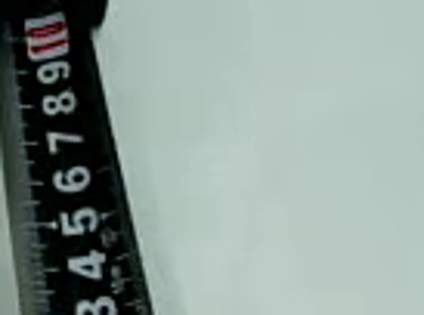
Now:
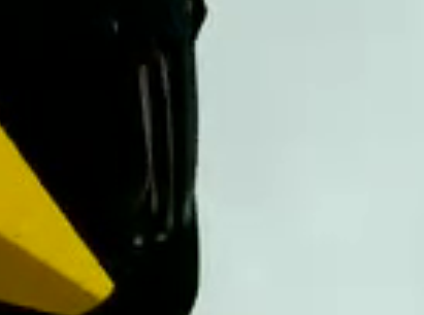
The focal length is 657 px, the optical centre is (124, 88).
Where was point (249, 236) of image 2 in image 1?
out of view
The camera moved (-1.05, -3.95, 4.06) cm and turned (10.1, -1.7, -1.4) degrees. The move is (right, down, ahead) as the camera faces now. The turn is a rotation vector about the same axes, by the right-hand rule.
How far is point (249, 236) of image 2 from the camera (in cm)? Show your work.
In image 1: out of view, so can't triangulate
Depth ≈ 15.3 cm
